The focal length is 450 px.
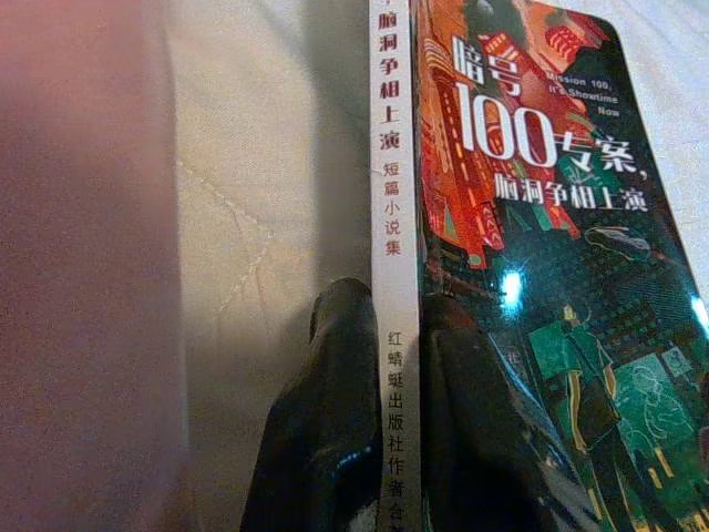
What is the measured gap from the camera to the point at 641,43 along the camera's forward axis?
0.199 metres

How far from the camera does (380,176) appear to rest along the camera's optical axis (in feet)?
0.312

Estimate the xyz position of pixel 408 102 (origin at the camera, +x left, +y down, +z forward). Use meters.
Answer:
(-0.011, -0.035, 0.096)

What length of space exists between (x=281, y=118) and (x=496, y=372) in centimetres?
9.7

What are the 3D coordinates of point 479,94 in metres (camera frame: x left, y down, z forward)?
(-0.038, -0.054, 0.140)

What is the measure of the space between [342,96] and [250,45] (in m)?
0.032

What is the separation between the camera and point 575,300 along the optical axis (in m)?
0.128

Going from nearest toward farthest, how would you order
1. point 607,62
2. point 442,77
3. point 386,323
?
1. point 386,323
2. point 442,77
3. point 607,62

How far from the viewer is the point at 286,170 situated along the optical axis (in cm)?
12.6

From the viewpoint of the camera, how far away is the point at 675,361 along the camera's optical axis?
0.131 m

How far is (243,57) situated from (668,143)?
0.168m

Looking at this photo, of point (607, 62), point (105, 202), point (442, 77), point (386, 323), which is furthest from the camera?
point (607, 62)

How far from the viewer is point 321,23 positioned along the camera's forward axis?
0.146m

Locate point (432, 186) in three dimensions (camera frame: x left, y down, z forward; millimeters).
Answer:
(-20, -22, 124)

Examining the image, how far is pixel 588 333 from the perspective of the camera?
126 millimetres

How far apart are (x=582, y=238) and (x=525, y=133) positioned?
37mm

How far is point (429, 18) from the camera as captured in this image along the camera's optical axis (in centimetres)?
14.4

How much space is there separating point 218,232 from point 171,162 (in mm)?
22

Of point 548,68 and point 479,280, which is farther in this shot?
point 548,68

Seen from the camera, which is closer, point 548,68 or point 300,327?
point 300,327

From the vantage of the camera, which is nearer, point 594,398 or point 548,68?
point 594,398

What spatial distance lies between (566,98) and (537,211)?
5.0 centimetres

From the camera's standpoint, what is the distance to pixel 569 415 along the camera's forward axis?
11.6 centimetres
